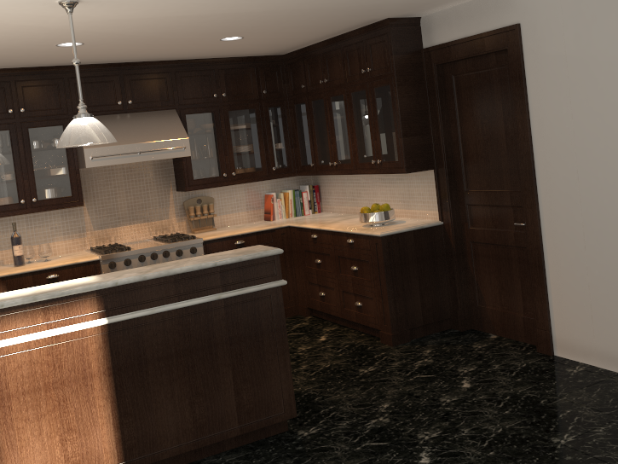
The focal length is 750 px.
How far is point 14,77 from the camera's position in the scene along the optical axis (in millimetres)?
6530

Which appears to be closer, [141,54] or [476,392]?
[476,392]

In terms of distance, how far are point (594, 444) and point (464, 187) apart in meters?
2.59

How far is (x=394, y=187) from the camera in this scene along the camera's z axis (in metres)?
6.76

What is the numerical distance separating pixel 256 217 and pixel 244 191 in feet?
1.01

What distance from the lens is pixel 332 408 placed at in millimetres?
4853

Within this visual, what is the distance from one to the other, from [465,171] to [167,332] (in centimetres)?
288

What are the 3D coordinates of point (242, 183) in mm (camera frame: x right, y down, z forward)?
(-657, -482, 7518)

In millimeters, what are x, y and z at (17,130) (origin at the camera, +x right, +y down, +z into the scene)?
(-2489, -879, 6568)

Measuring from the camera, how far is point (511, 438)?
4.05m

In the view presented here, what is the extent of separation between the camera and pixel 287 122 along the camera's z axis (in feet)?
25.2

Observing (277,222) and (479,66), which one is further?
(277,222)

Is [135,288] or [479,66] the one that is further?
[479,66]

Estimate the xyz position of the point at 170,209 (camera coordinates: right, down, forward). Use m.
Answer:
(-1.35, -0.23, 7.52)

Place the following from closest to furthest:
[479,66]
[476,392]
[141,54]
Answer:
[476,392] → [479,66] → [141,54]

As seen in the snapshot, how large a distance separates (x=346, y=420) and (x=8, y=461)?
72.6 inches

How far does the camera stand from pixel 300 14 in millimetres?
5282

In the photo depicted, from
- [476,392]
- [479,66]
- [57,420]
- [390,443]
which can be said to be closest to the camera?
[57,420]

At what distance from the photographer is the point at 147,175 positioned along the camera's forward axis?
7.39 m

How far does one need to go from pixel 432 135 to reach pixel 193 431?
10.1 ft

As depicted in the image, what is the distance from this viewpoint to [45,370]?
3.90 metres

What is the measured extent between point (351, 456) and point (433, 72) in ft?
10.4

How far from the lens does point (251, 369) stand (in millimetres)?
4400
